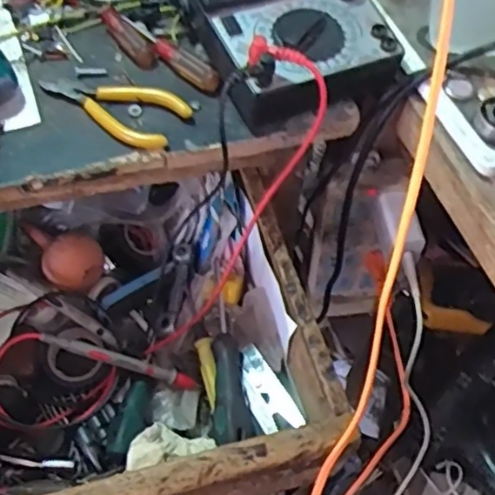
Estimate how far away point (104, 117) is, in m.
0.409
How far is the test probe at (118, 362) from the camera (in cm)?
47.7
